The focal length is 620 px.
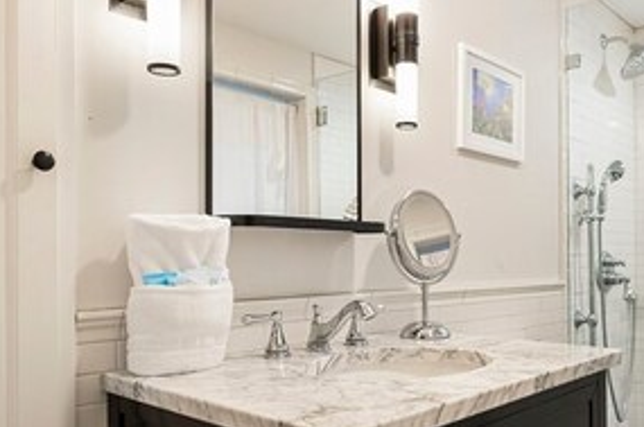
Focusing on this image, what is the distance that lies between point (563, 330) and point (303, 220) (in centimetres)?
140

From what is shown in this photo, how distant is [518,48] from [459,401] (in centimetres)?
173

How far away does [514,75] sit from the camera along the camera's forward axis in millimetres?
2160

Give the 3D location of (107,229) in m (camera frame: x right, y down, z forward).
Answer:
(-0.36, 0.03, 1.15)

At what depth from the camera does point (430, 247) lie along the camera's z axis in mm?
1639

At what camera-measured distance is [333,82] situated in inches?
60.8

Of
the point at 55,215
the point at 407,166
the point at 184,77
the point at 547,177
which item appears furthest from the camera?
the point at 547,177

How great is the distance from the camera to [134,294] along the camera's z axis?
1.05 meters

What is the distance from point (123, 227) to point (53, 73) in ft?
0.90

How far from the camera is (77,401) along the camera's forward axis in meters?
1.09

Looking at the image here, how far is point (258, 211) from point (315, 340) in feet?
1.01

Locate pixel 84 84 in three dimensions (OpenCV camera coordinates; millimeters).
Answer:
(-392, -215, 1152)

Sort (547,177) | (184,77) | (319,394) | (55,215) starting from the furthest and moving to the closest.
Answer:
(547,177) > (184,77) > (55,215) > (319,394)

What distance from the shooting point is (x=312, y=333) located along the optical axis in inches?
54.3

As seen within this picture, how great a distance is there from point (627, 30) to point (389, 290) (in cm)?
207

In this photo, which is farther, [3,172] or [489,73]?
[489,73]

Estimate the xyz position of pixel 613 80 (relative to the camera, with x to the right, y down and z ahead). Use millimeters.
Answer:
(1353, -612, 2716)

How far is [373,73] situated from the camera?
1664 mm

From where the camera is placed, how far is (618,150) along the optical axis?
8.76ft

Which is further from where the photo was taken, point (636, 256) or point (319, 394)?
point (636, 256)

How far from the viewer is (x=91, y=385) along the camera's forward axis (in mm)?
1103

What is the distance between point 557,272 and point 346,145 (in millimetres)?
1215

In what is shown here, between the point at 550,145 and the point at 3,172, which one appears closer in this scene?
the point at 3,172
